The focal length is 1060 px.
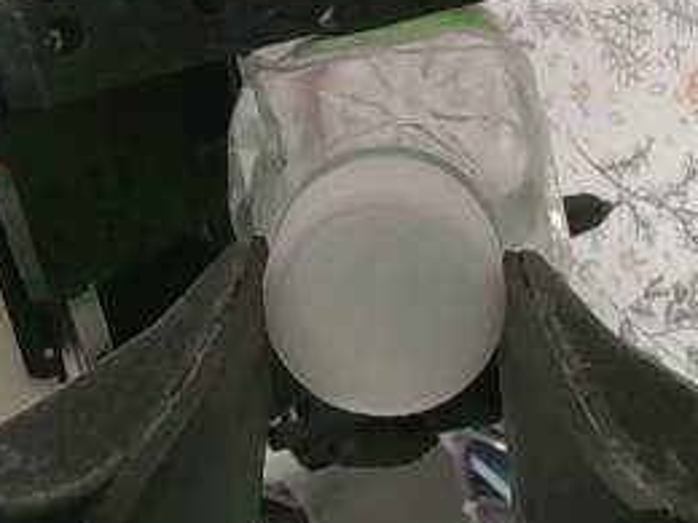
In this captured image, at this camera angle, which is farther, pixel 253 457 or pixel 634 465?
pixel 253 457

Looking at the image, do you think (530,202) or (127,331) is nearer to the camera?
(530,202)

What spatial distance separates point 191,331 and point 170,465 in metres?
0.029

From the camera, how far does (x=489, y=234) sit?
135 mm

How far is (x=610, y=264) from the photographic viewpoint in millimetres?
527

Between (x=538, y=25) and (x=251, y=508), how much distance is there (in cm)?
47.3

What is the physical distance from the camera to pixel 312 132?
18.0cm

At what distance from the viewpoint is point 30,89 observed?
19.6 cm

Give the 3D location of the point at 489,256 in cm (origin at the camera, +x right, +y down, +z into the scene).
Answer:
(1.8, -0.1, 13.5)

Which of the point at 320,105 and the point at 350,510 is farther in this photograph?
the point at 350,510

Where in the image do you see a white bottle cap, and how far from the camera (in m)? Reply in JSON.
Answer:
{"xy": [385, 291], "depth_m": 0.136}

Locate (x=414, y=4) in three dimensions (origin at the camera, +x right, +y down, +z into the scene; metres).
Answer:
(0.014, -0.055, 0.221)

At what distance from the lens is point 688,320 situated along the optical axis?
483 mm

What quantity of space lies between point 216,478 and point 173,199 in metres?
0.144

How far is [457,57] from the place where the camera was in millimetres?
178

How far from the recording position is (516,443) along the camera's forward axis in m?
0.129

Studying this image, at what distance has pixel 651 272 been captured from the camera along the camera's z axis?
1.643ft
